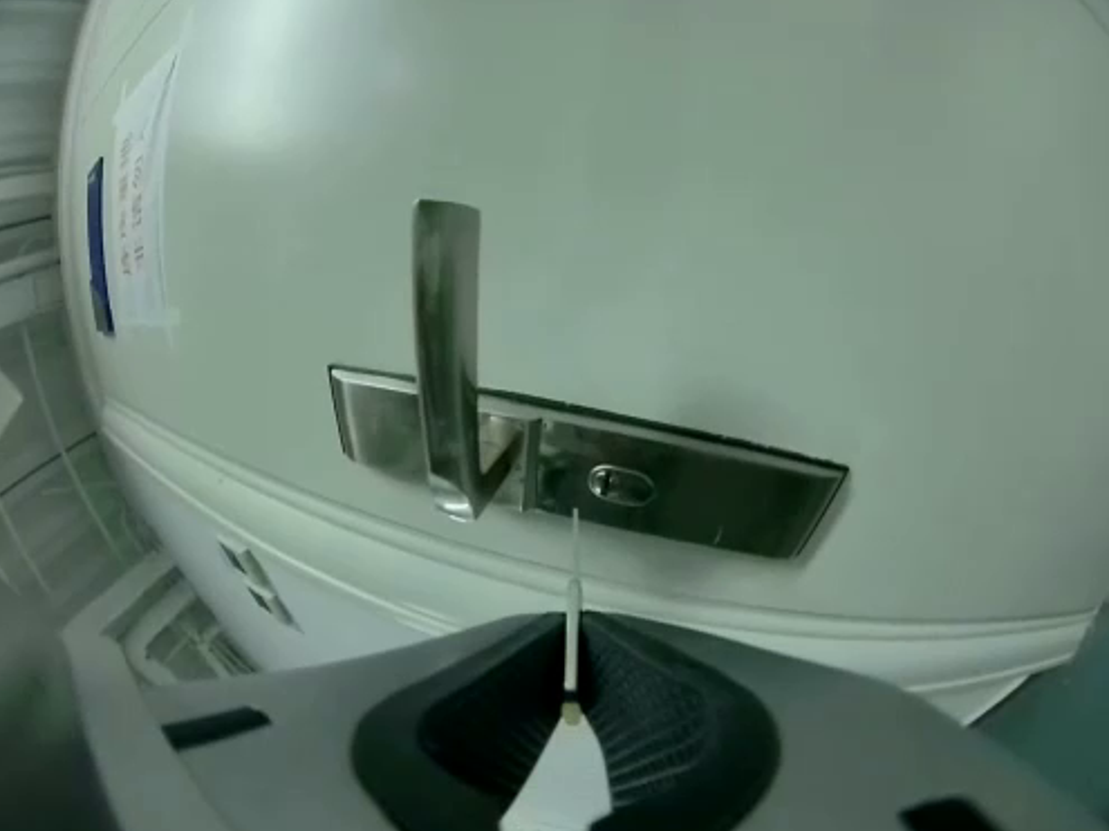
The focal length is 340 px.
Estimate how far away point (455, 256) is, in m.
0.091
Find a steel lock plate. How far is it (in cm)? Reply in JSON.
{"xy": [742, 500], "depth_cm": 18.5}
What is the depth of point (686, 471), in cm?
18.1
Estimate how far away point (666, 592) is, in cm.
24.0
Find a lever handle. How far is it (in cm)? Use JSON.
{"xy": [449, 339], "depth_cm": 10.2}
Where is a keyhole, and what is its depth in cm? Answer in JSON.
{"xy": [621, 487], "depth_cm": 19.3}
